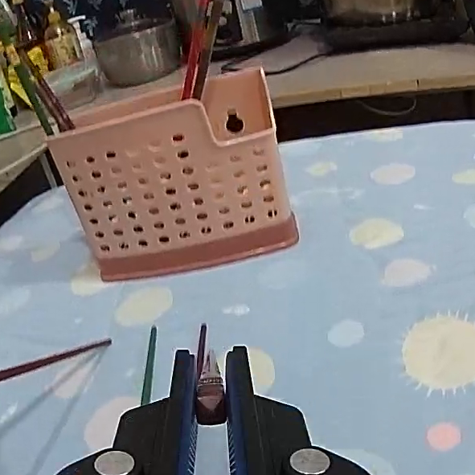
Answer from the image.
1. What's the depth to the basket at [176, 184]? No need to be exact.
40 cm.
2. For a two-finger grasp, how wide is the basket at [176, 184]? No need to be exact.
18 cm.
